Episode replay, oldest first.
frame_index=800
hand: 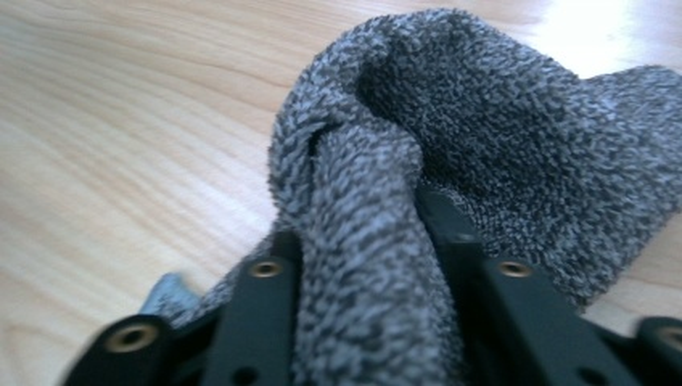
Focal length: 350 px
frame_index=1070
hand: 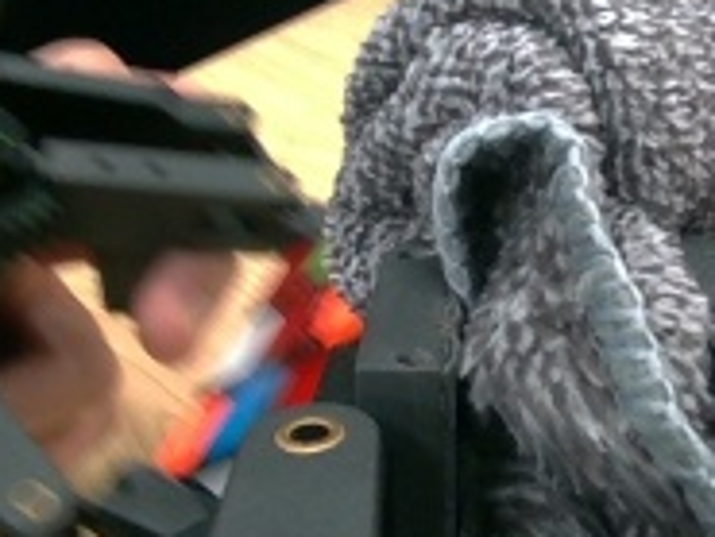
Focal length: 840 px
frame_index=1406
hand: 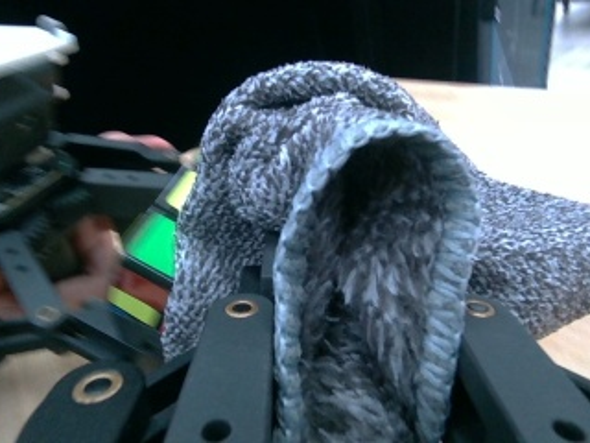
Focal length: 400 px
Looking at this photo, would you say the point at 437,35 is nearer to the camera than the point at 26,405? no
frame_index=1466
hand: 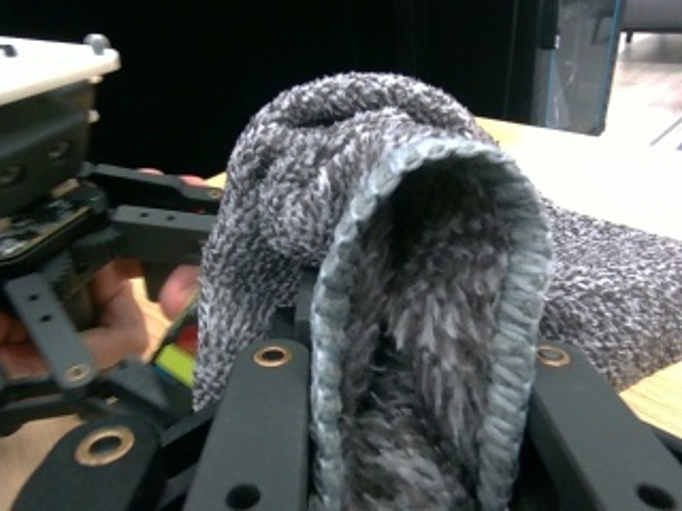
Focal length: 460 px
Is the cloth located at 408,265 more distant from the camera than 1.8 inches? yes
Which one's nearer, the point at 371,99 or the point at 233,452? the point at 233,452
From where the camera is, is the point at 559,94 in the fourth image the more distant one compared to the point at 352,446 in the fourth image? yes
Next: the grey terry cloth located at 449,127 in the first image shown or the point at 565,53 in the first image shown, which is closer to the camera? the grey terry cloth located at 449,127 in the first image shown
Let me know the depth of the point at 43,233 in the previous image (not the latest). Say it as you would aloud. six inches
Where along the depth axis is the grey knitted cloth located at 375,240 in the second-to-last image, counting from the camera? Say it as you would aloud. three inches
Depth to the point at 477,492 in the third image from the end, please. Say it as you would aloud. three inches
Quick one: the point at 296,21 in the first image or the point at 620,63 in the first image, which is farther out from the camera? the point at 296,21 in the first image
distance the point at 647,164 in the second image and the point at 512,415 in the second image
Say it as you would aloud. one inch
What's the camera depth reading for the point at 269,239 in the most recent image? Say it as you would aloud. three inches
